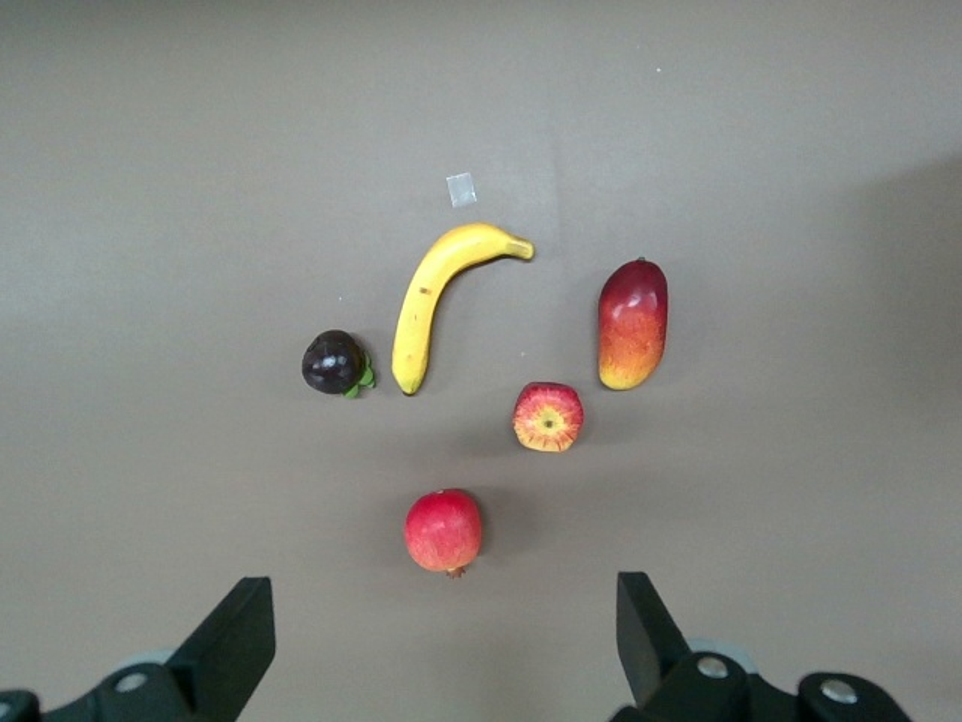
<question>Toward the banana, does the pomegranate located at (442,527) need to move up or down in the image?</question>
<answer>up</answer>
<question>Is the width of the pomegranate small enough for fingers that open to 0.054 m?</question>
<answer>no</answer>
